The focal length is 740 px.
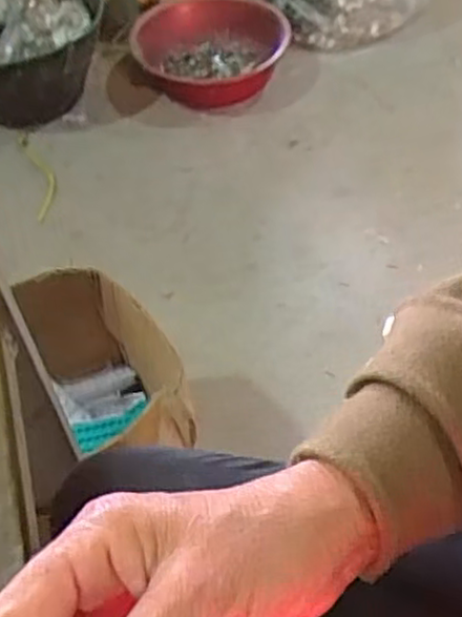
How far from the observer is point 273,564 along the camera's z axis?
0.222 meters

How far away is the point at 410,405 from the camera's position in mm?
266

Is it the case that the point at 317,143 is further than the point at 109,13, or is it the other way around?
the point at 109,13

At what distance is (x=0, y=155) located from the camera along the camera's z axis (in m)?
1.610

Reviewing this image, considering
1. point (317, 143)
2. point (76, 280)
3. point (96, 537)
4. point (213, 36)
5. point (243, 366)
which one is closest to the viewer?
point (96, 537)

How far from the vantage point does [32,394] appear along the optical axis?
61.5 centimetres

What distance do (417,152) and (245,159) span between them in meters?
0.367

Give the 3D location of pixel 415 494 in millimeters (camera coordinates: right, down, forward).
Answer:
(65, 66, 252)

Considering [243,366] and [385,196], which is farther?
[385,196]

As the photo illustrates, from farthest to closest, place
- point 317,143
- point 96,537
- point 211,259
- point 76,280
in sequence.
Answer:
point 317,143
point 211,259
point 76,280
point 96,537

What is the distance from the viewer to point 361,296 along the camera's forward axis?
1326 millimetres

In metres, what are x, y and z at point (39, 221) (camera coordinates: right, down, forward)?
(-0.365, -0.162, 1.475)

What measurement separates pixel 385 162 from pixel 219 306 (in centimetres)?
51.5

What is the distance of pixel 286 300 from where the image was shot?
1.344m

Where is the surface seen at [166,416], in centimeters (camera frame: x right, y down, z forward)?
(-7.6, 12.9, 87.5)

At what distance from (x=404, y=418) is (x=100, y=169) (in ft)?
4.791

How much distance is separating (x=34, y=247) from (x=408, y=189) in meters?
0.747

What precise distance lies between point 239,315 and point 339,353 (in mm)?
203

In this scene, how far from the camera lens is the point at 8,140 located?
1.642 m

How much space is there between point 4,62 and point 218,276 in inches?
25.61

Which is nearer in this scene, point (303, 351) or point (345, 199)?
point (303, 351)

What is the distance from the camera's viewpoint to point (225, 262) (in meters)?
1.427

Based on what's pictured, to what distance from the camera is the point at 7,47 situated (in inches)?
63.56
